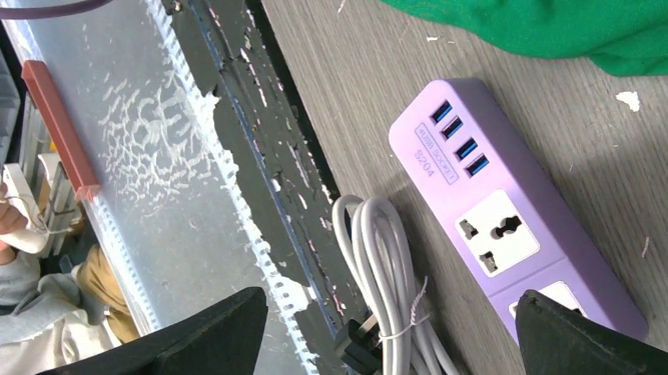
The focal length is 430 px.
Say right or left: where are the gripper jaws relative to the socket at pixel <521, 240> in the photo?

Left.

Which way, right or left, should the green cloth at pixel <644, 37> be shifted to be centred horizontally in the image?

Left.

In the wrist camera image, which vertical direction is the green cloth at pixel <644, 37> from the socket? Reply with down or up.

Up.

